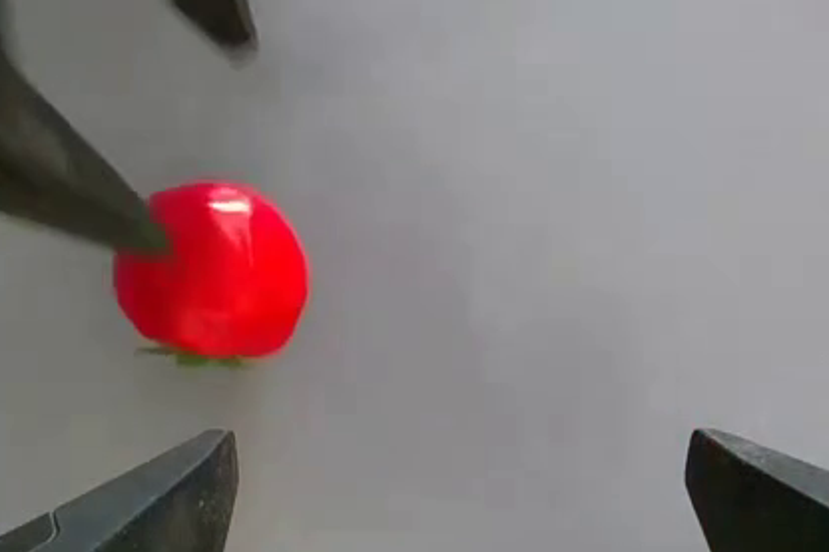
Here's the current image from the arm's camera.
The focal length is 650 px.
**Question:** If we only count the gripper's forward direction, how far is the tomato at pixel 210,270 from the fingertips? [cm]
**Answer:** 10.8cm in the pointing direction.

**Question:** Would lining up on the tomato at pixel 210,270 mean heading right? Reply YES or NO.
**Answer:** NO

